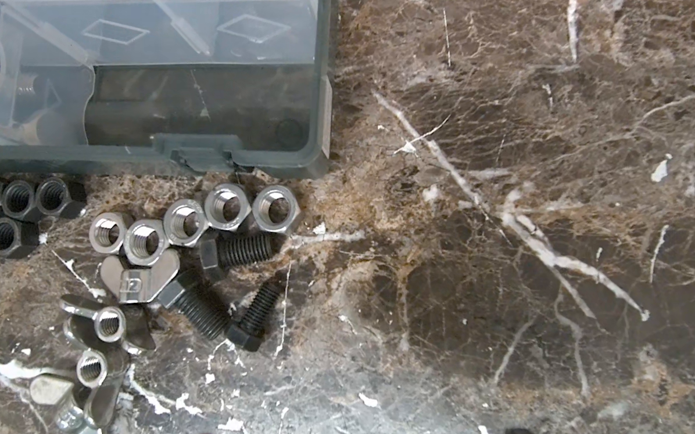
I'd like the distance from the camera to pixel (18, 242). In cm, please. 22.6 cm
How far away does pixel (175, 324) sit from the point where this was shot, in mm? 218 mm
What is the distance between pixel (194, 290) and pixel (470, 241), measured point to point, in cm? 14.3 cm
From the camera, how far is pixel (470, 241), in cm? 19.9 cm
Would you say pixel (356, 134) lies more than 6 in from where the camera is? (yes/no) yes
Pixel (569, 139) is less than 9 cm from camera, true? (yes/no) no
